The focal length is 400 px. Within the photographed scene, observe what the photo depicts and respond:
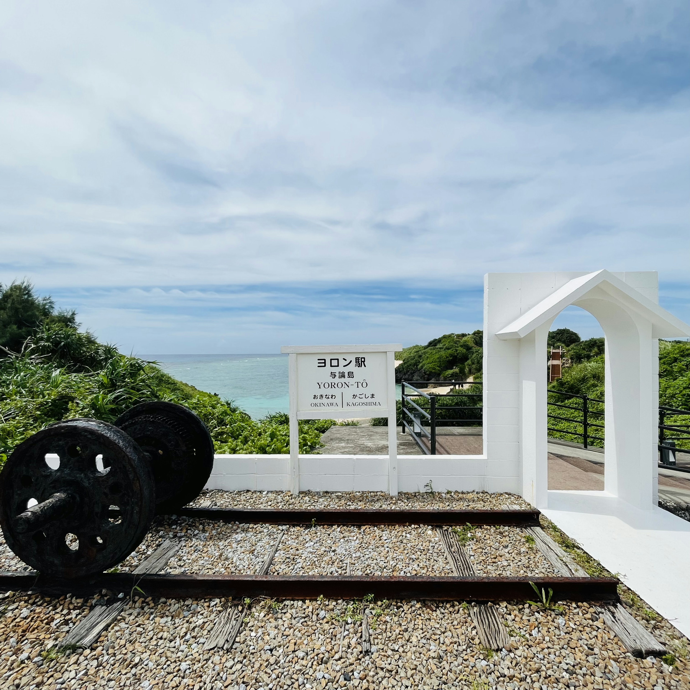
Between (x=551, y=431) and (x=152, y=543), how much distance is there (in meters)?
7.84

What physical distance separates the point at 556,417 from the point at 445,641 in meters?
4.98

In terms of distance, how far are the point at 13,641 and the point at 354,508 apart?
2932 millimetres

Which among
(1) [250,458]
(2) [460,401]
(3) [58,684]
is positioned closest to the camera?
(3) [58,684]

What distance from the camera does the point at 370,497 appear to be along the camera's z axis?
4.87m

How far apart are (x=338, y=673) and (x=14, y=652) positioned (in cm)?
206

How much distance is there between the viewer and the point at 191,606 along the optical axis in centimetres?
291

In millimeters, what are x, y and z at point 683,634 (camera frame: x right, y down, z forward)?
(2180, 1865, 2562)

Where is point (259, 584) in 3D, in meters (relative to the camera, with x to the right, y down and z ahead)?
(-0.64, 1.80, 2.98)

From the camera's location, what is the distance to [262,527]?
409cm

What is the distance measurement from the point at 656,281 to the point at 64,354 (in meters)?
12.2

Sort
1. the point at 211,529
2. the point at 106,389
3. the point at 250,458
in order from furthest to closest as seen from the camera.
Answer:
1. the point at 106,389
2. the point at 250,458
3. the point at 211,529

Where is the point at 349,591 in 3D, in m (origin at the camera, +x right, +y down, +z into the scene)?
(0.03, 1.83, 2.95)

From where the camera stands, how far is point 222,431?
302 inches

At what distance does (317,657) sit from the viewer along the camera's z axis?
242cm

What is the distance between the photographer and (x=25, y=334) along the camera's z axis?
11.2 m

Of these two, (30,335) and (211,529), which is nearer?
(211,529)

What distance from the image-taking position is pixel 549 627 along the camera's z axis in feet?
8.60

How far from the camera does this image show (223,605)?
2.90 m

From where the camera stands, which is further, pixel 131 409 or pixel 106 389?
pixel 106 389

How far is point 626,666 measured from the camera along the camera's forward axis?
232 cm

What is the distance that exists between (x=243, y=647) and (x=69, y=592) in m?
1.56

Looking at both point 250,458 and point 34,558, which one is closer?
point 34,558
